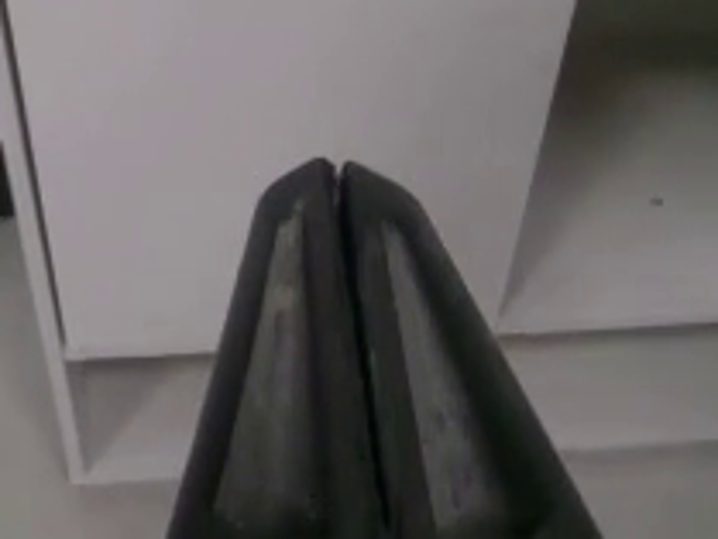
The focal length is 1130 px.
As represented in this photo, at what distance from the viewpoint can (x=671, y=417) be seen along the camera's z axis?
0.767m

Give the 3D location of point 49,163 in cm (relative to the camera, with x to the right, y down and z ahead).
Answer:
(-13.7, -4.8, 49.0)

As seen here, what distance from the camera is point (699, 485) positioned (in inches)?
29.80

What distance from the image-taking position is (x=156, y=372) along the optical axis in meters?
0.729

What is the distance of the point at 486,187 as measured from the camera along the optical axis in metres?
0.553

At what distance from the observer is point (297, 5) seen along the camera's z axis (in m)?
0.456

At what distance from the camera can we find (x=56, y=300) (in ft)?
1.823

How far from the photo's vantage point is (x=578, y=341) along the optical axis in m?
0.795

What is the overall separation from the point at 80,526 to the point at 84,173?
11.18 inches

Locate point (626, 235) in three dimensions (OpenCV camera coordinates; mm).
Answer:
(159, -22, 701)

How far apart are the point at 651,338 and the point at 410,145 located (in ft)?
1.129

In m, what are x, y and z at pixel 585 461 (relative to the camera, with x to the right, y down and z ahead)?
(0.146, 0.125, 0.764)

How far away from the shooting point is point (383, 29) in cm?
47.3

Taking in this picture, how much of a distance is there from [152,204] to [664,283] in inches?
12.45

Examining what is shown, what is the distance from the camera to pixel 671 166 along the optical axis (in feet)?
2.439
